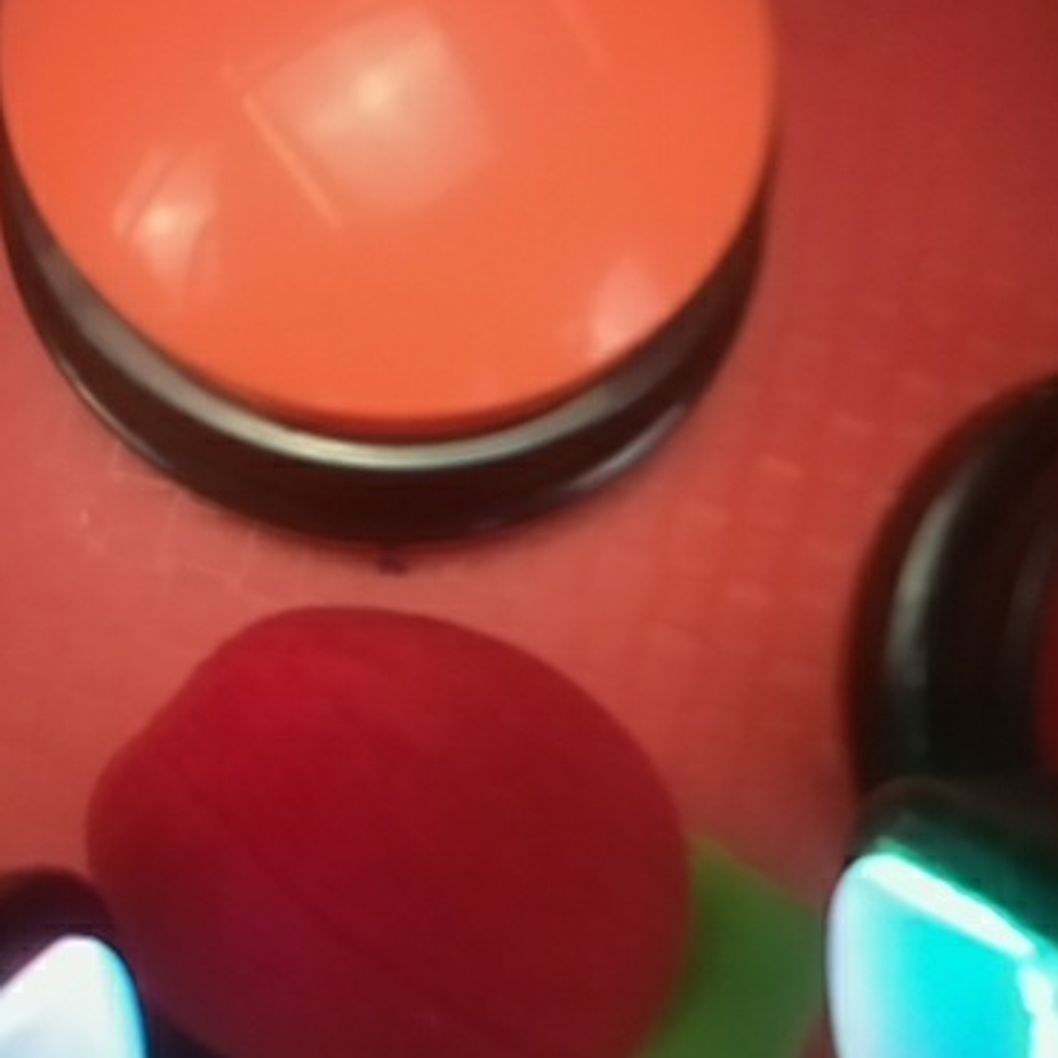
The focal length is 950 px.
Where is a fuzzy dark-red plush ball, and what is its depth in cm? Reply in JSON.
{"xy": [383, 865], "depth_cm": 7.2}
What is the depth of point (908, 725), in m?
0.107
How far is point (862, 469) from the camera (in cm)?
12.1
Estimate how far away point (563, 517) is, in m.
0.116
